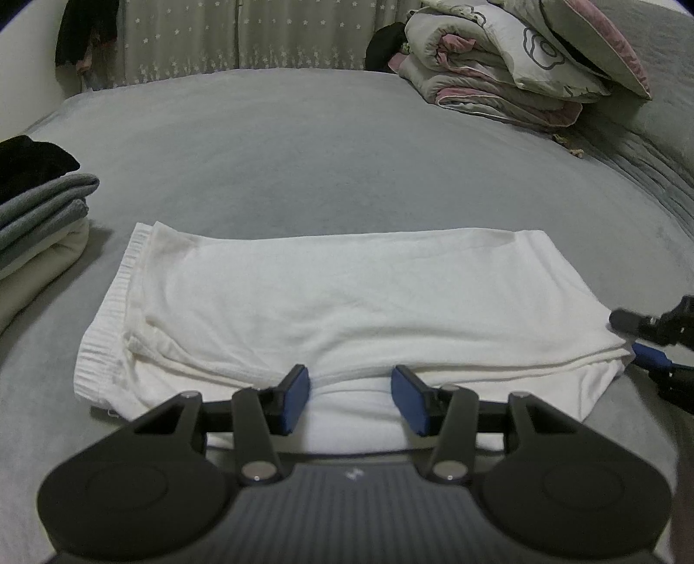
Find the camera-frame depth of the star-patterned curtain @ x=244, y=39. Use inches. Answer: ~59.6 inches.
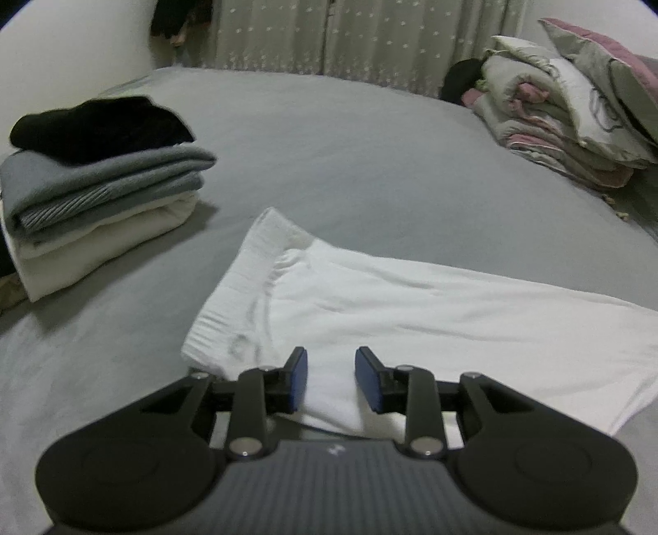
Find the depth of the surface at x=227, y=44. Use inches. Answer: ~64.6 inches.
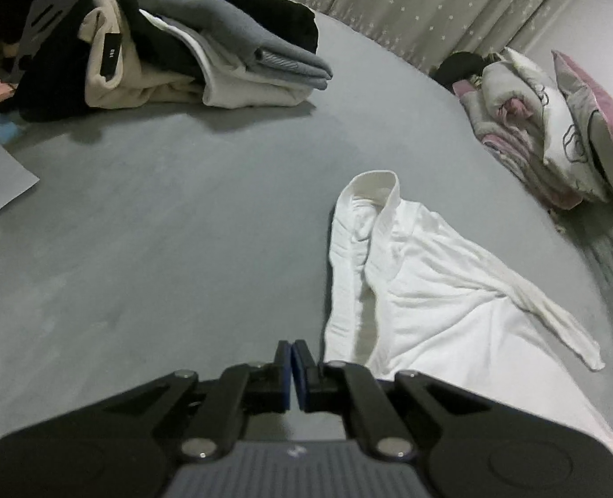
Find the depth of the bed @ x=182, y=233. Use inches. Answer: ~8.2 inches.
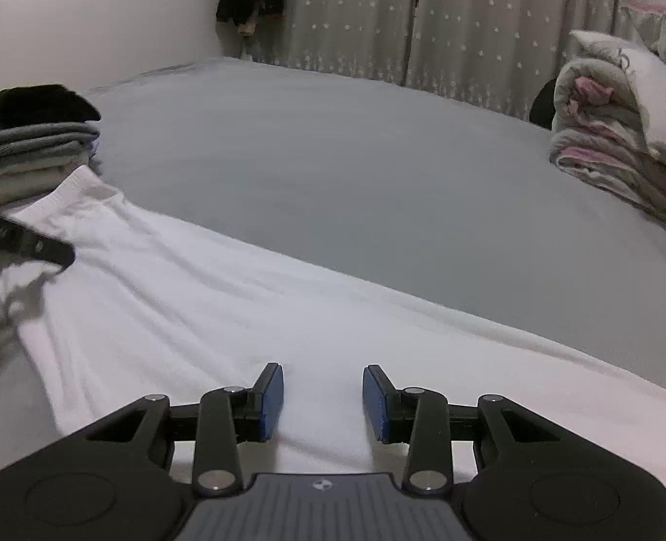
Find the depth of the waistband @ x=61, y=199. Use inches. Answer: ~10.0 inches.
